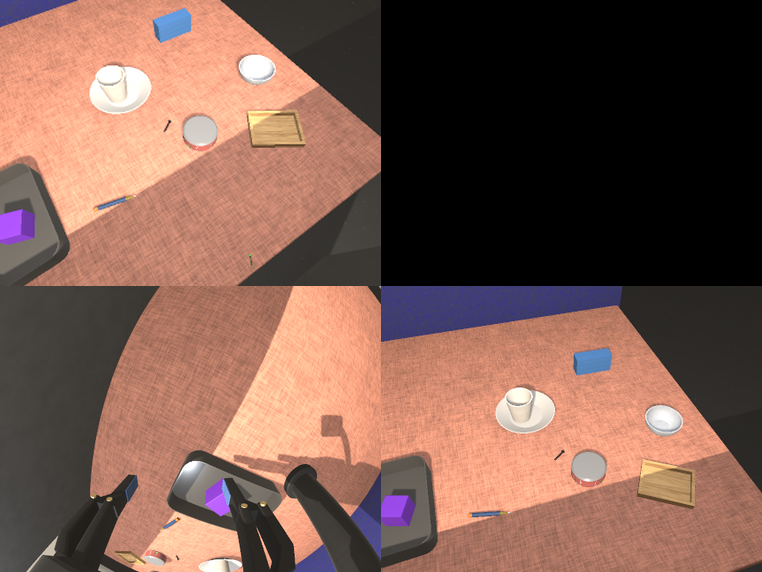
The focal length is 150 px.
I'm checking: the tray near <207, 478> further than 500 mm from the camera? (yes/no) No
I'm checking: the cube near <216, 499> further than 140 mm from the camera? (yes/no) Yes
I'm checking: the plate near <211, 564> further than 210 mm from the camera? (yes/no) Yes
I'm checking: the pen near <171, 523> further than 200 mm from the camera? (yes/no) Yes
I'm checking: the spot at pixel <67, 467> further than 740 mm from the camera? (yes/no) No
